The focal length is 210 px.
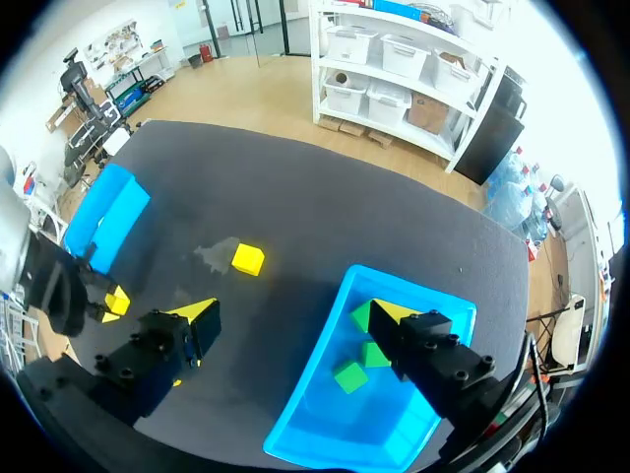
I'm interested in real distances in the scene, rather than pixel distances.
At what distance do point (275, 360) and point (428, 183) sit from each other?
136.6 cm

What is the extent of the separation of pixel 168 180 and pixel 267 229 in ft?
0.840

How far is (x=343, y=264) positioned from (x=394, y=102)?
1.241 metres

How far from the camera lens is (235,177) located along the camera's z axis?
1.148 ft

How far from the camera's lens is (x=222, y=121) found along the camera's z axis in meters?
1.589

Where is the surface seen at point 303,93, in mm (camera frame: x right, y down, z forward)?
(12, -1339, 1722)

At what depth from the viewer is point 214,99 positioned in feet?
5.999

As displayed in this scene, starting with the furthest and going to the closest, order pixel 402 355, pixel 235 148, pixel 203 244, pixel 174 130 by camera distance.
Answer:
pixel 174 130 → pixel 235 148 → pixel 203 244 → pixel 402 355

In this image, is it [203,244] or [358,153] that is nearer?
[203,244]

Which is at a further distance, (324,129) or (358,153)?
(324,129)

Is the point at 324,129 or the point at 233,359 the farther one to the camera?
the point at 324,129

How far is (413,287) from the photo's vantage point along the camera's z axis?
186 millimetres

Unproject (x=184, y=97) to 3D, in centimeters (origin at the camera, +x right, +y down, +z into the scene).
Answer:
(-154.0, -173.8, 198.4)

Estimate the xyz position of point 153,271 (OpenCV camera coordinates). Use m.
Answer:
(-0.250, 0.070, 0.279)

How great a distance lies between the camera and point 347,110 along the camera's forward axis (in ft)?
4.188

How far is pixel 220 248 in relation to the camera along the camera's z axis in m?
0.292

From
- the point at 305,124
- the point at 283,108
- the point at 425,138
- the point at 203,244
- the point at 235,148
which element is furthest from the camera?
the point at 283,108

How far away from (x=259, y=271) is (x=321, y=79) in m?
1.449

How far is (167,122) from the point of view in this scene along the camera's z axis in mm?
476

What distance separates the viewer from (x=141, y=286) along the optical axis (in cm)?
26.7

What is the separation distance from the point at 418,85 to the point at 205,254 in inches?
51.74

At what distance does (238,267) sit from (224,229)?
0.079 metres

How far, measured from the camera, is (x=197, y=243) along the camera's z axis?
0.975 feet
